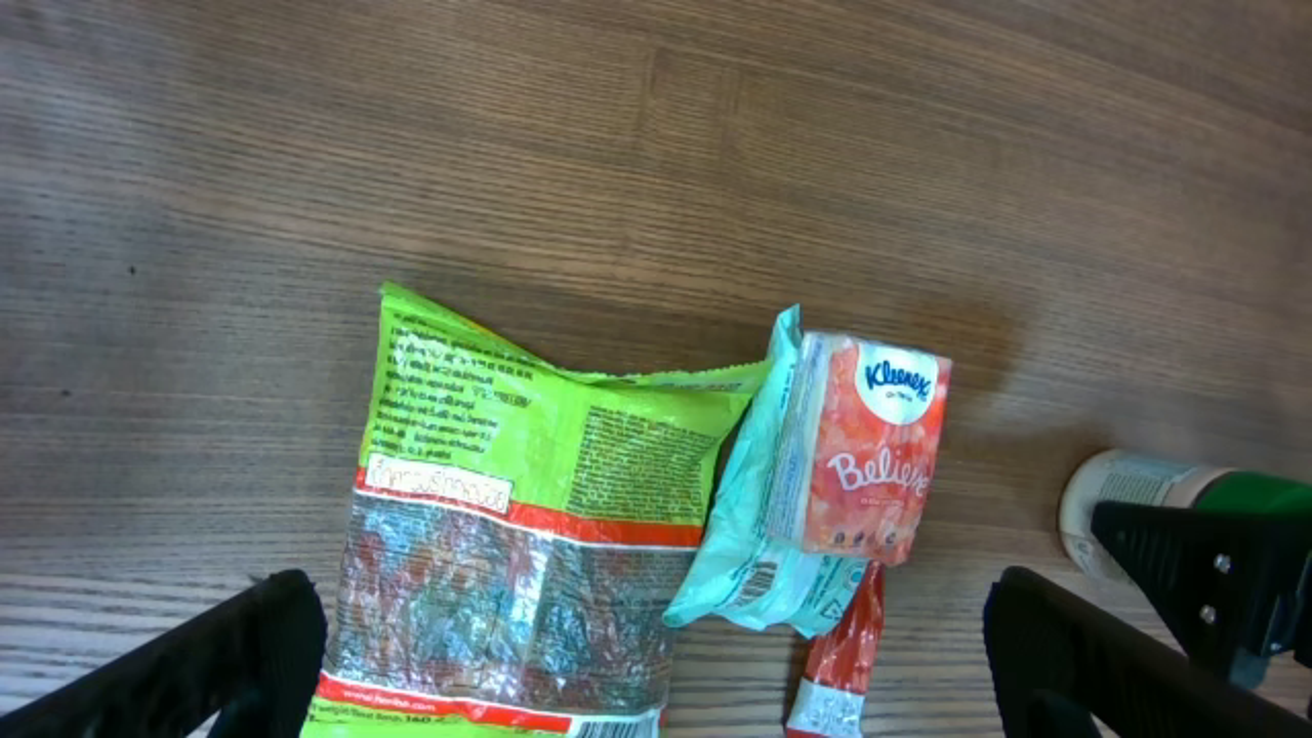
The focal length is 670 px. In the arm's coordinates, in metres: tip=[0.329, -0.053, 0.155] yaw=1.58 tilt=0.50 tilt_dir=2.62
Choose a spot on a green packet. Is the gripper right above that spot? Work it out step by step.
Green packet: at (536, 470)
Spot straight below the gripper: (547, 453)
Offset right in the image ≈ -0.004 m
Offset up in the image ≈ -0.006 m
Image right, in the arm's axes = (cos(yaw), sin(yaw)) = (cos(1.58), sin(1.58)) = (-0.009, 1.000)
Image up, in the arm's axes = (-sin(yaw), cos(yaw)) = (-1.000, -0.009)
Move = offset right · image right + offset up · image up = -0.004 · (-0.009, 1.000) + (-0.006) · (-1.000, -0.009) = (0.006, -0.004) m
Goal = tip + move = (0.329, -0.053) + (0.006, -0.004) = (0.335, -0.057) m
Distance to move = √(0.006² + (-0.004)²) = 0.007 m
Lined up (within 0.02 m)? 0.007 < 0.02, so yes
